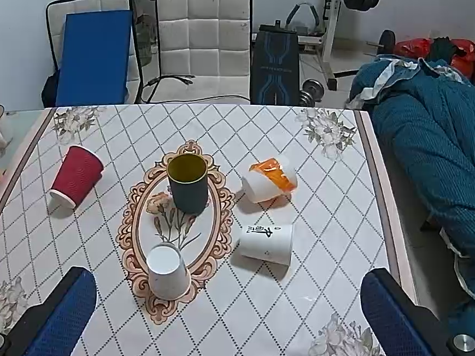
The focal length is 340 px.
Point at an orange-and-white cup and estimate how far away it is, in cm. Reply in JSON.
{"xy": [269, 178], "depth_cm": 64.1}
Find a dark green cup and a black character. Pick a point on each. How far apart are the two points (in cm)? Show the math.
Dark green cup: at (189, 183), depth ≈ 58.2 cm
Black character: at (265, 241), depth ≈ 56.1 cm
Offset across the image ≈ 16.3 cm
Depth offset = 58.2 - 56.1 = 2.1 cm
Straight-line distance = sqrt(offset across the image^2 + depth offset^2) = sqrt(16.3^2 + 2.1^2) = 16.4 cm
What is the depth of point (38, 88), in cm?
131.3
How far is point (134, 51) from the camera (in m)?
1.389
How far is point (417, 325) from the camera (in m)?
0.079
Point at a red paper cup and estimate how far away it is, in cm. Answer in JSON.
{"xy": [75, 177], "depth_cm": 64.7}
